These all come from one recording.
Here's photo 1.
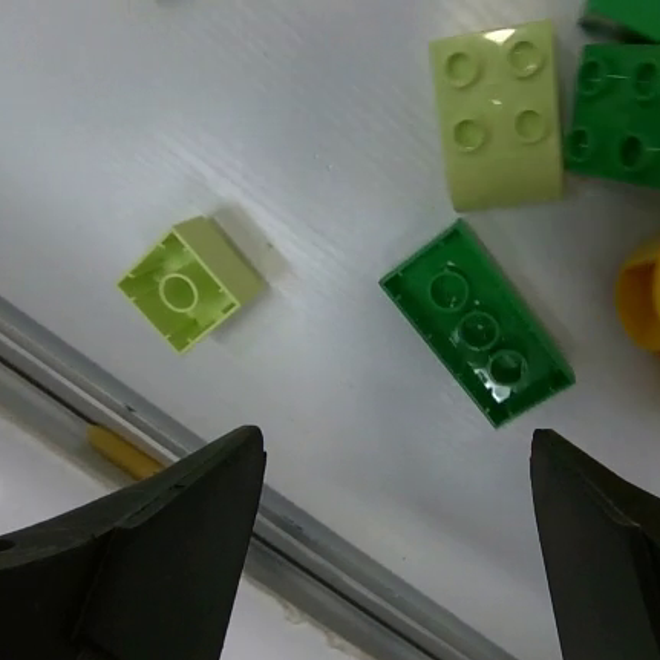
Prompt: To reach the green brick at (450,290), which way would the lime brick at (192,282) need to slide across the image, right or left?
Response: right

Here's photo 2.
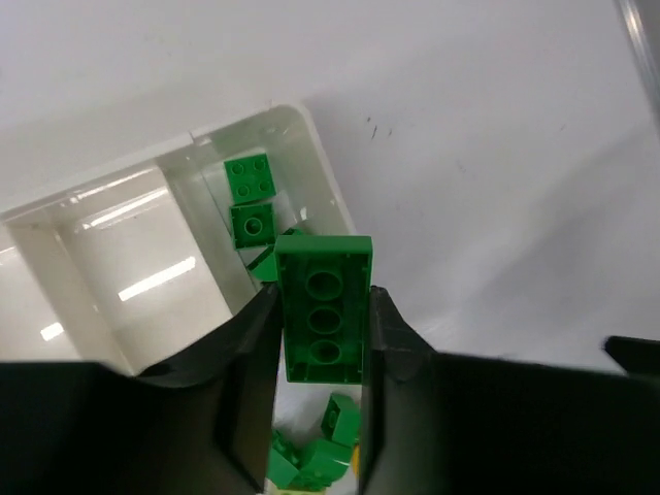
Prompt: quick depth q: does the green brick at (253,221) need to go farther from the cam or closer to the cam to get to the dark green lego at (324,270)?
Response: closer

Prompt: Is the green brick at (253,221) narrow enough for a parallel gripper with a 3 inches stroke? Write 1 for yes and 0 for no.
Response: 1

